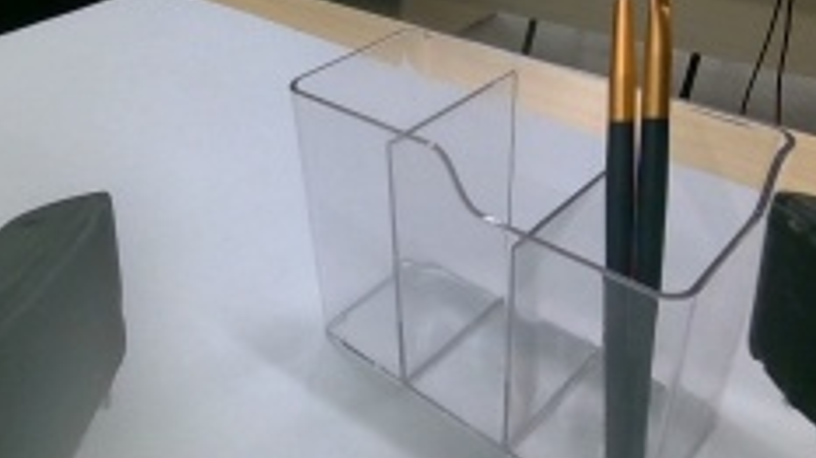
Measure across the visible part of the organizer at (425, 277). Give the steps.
Physical size ≈ 11.2 cm
Opposite edges: (458, 417), (558, 67)
Apparent size = sqrt((558 - 458)^2 + (417 - 67)^2) = 364 px
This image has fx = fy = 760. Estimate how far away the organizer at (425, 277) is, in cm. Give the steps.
Distance = focal length * physical size / apparent size = 760 * 11.2 / 364 = 23.4 cm
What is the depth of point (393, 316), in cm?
24.3
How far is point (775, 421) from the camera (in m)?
0.235
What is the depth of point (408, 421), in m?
0.245
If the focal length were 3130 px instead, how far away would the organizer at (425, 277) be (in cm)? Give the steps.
Distance = focal length * physical size / apparent size = 3130 * 11.2 / 364 = 96.3 cm
